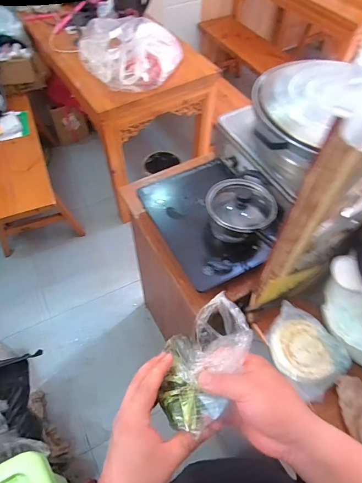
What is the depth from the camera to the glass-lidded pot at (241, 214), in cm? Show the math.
Opposite edges: (206, 210), (278, 210)
Physical span parallel to the image plane: about 17.3 cm
Span in the image = 278 - 206 = 72 px
Focal length: about 330 px
Depth = focal length * physical span / span in the image = 330 * 17.3 / 72 = 79.3 cm
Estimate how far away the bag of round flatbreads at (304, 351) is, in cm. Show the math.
Opposite edges: (272, 322), (334, 383)
Physical span parallel to the image plane: about 17.5 cm
Span in the image = sqrt((334 - 272)^2 + (383 - 322)^2) = 87 px
Depth = focal length * physical span / span in the image = 330 * 17.5 / 87 = 66.4 cm
